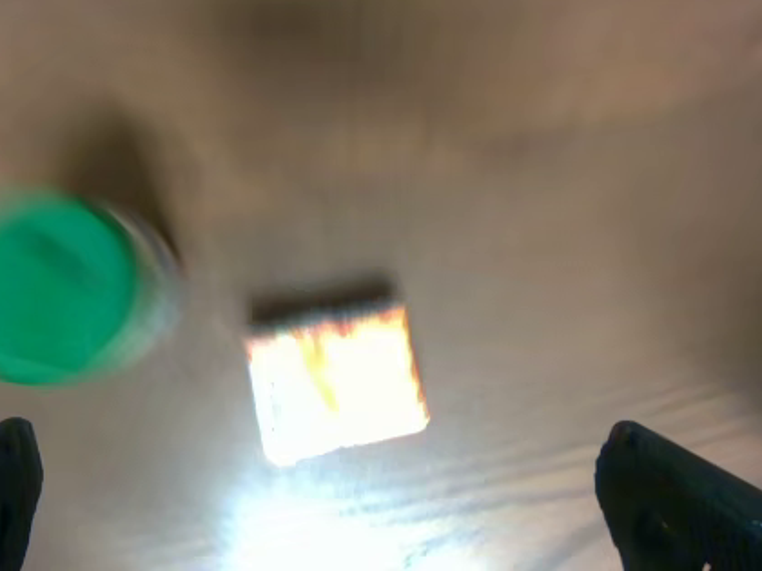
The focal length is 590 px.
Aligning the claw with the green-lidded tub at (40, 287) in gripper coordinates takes 9.3 cm left and 2.9 cm down.
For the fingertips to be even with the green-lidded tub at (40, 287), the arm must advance 10.3 cm.
